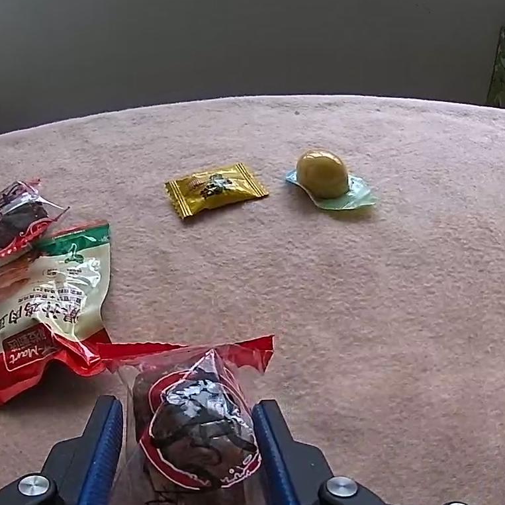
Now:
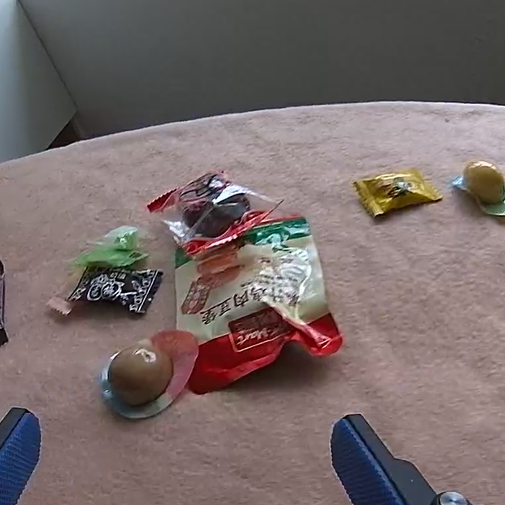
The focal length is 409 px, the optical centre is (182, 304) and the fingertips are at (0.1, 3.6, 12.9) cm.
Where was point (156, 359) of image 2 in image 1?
out of view
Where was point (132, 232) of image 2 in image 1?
out of view
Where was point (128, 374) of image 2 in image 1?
out of view
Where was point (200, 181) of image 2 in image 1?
[4, 191]
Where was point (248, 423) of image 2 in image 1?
[16, 447]
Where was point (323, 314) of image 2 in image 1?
[97, 330]
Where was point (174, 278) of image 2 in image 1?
out of view
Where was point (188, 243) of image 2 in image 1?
out of view
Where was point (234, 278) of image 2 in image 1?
[15, 293]
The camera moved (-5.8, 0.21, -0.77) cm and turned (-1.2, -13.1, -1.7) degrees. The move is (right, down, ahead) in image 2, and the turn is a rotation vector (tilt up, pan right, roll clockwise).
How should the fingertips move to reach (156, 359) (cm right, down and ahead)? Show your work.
In image 1: out of view, so can't triangulate
Depth by eye ≈ 17.7 cm
Right of the camera = (x − centre x) × depth ÷ focal length = (156 − 182) × 17.7 ÷ 409 = -1.1 cm
Down from the camera = (y − centre y) × depth ÷ focal length = (359 − 304) × 17.7 ÷ 409 = 2.4 cm
Offset = (right, down, depth) − fingertips = (-1.1, 2.4, 17.7) − (0.1, 3.6, 12.9) = (-1.2, -1.2, 4.8) cm
Is that point where the fingertips would close? no
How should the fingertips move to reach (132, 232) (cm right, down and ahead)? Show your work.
In image 1: out of view, so can't triangulate
Depth by eye ≈ 24.0 cm
Right of the camera = (x − centre x) × depth ÷ focal length = (132 − 182) × 24.0 ÷ 409 = -2.9 cm
Down from the camera = (y − centre y) × depth ÷ focal length = (232 − 304) × 24.0 ÷ 409 = -4.2 cm
Offset = (right, down, depth) − fingertips = (-2.9, -4.2, 24.0) − (0.1, 3.6, 12.9) = (-3.0, -7.8, 11.1) cm
Is that point where the fingertips would close? no
